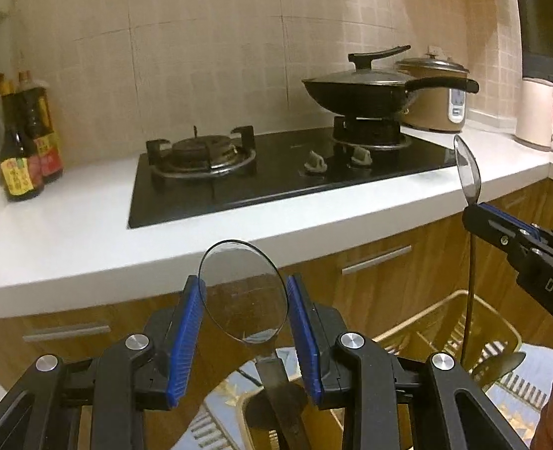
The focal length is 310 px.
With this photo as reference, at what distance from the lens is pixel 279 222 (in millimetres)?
385

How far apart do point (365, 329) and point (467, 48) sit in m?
1.346

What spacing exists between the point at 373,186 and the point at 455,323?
30.6cm

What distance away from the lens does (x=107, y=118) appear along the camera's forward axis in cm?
71.3

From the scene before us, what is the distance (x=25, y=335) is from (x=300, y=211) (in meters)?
0.432

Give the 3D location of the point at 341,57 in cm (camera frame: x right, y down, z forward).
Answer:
(22.6, -54.5, 88.6)

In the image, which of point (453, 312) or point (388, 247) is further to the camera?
point (388, 247)

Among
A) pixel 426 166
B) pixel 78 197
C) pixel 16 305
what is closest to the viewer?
pixel 16 305

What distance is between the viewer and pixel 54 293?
0.939 feet

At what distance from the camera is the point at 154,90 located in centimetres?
73.3

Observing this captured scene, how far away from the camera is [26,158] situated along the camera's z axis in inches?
18.39

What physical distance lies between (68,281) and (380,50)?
1.118m

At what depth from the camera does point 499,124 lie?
3.398 ft

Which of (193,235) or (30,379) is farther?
(193,235)

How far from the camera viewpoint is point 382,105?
2.022ft

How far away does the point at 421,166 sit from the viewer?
1.820 ft

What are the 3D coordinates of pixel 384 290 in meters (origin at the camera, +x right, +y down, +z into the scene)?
(0.197, 0.120, 0.525)

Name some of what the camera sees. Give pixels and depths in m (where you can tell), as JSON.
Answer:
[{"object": "black gas hob", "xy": [271, 172], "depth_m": 0.533}, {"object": "kettle", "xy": [540, 117]}, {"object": "white counter", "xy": [58, 247], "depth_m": 0.336}, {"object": "lidded wok", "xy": [375, 92], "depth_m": 0.583}, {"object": "metal spoon", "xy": [242, 292], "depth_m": 0.128}, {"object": "larger beige basket", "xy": [461, 326], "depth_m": 0.204}]
